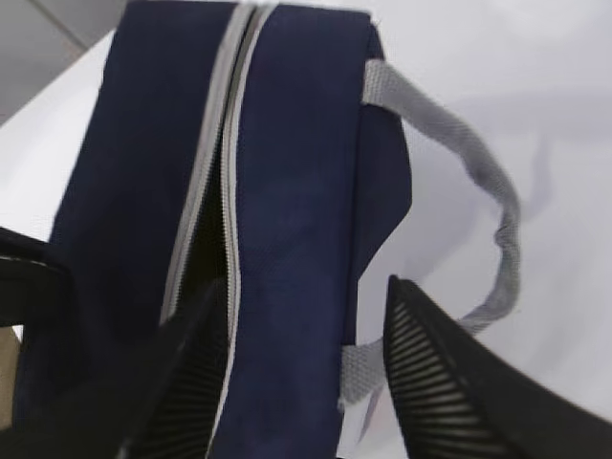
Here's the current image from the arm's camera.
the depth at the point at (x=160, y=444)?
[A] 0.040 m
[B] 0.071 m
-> [B] 0.071 m
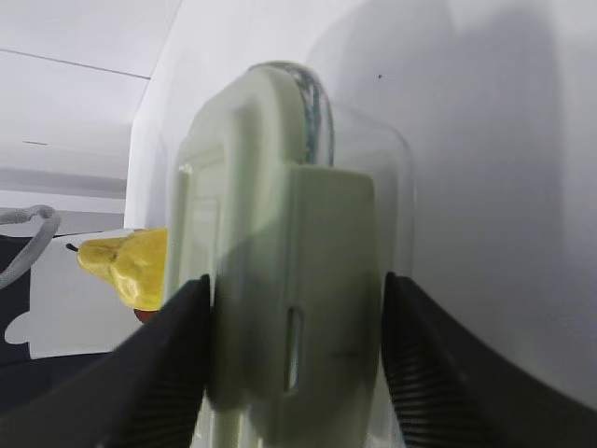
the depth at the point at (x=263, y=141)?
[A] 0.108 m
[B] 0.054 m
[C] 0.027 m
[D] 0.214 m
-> [A] 0.108 m
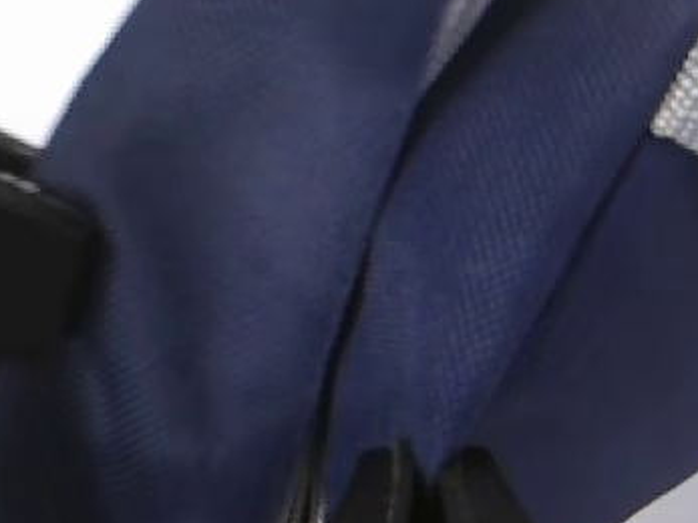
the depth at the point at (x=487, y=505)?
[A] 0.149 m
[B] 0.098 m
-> [B] 0.098 m
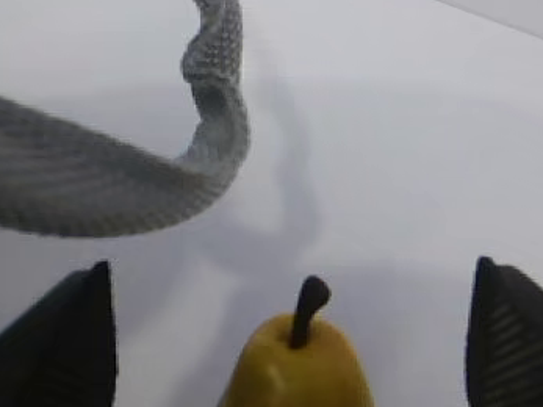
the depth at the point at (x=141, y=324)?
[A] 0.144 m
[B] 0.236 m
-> [B] 0.236 m
